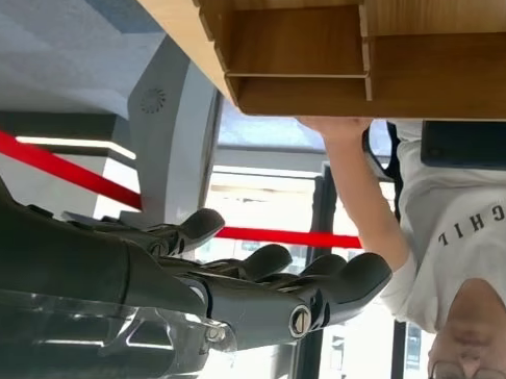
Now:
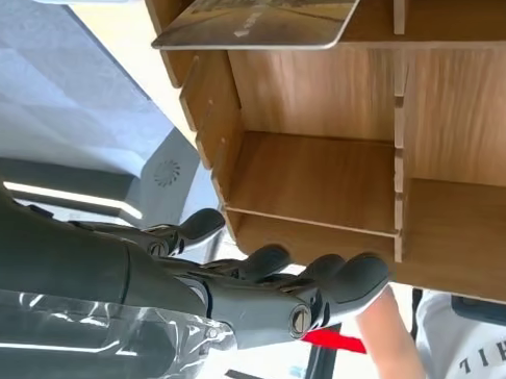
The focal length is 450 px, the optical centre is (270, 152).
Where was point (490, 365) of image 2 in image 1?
[465, 237]
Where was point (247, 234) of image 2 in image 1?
[247, 99]
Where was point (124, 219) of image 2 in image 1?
[114, 158]
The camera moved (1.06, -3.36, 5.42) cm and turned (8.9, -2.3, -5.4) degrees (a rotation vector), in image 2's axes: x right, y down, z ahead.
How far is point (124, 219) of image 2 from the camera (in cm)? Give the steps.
Same point in image 1: (114, 158)
Lens distortion: small
Without the rotation = (114, 158) rotated by (-8.9, 2.3, 5.4) degrees = (129, 214)
Shift in x = 129 - 124 = 5 px, too small to triangulate
Estimated depth ≈ 342.7 cm
